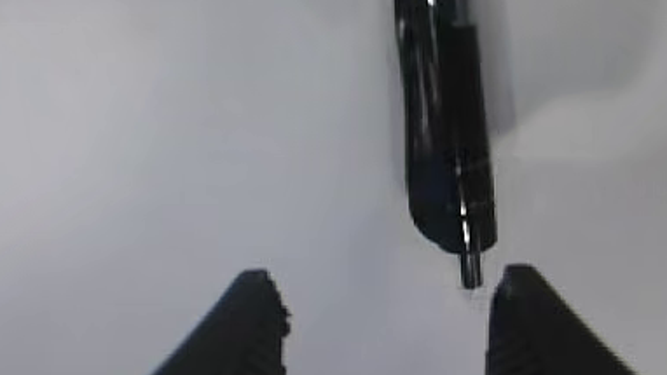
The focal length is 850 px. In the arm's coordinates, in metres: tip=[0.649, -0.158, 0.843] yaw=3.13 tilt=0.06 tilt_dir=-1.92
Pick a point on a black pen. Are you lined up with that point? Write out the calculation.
Black pen: pixel (449, 180)
Spot straight below the gripper: (372, 166)
Gap right in the picture ≈ 0.014 m
Gap up in the picture ≈ 0.001 m
Picture right, in the arm's axes = (cos(yaw), sin(yaw)) = (cos(3.13), sin(3.13)) = (-1.000, 0.012)
Picture up, in the arm's axes = (-sin(yaw), cos(yaw)) = (-0.012, -1.000)
Move = gap right × picture right + gap up × picture up = 0.014 × (-1.000, 0.012) + 0.001 × (-0.012, -1.000) = (-0.014, -0.001) m
Goal = tip + move = (0.649, -0.158) + (-0.014, -0.001) = (0.635, -0.159) m
Length of the move = √((-0.014)² + (-0.001)²) = 0.014 m
Lined up (within 0.02 m)? 0.014 < 0.02, so yes
